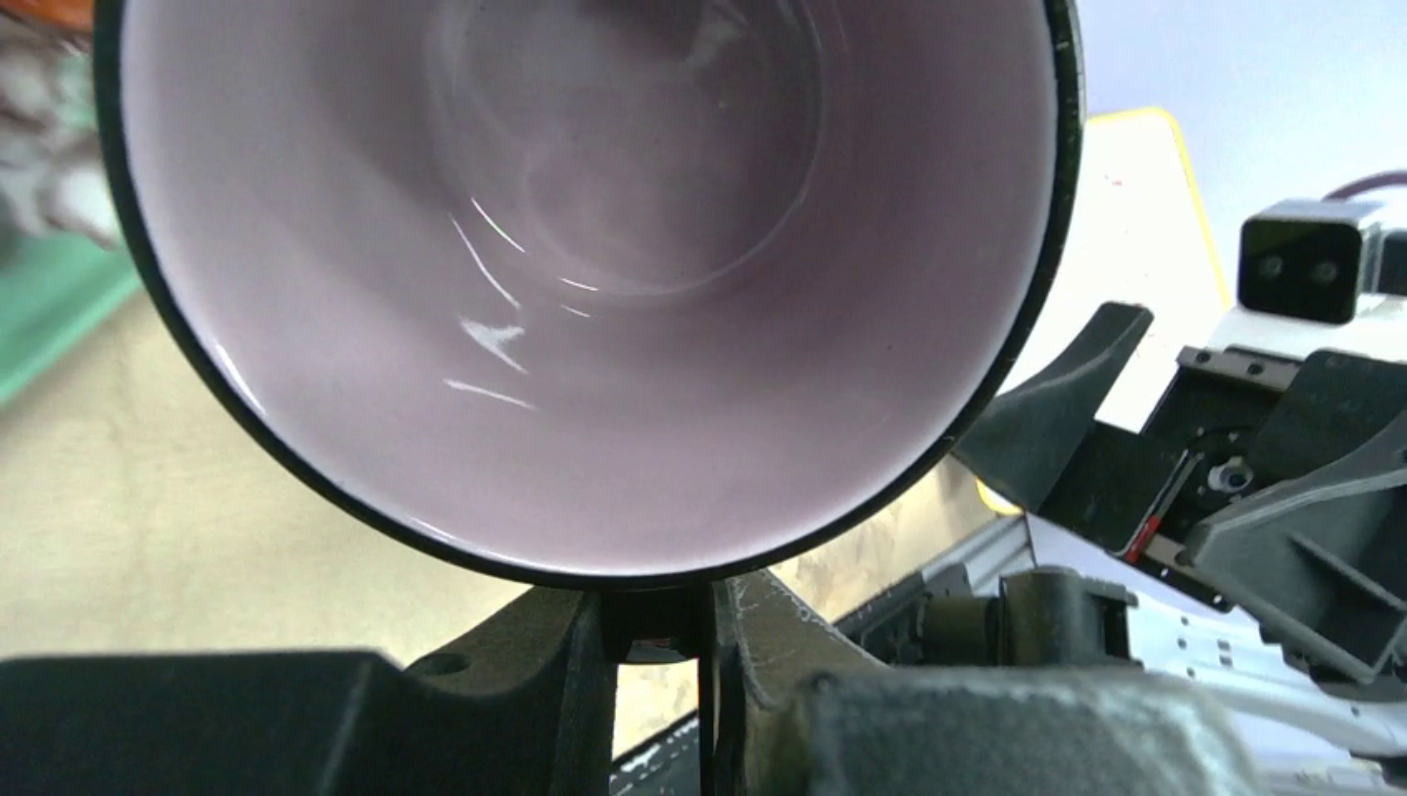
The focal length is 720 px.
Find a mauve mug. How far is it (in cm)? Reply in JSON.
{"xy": [598, 257], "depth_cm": 13.6}
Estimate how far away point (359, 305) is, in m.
0.100
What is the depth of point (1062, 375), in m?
0.287
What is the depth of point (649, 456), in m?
0.107
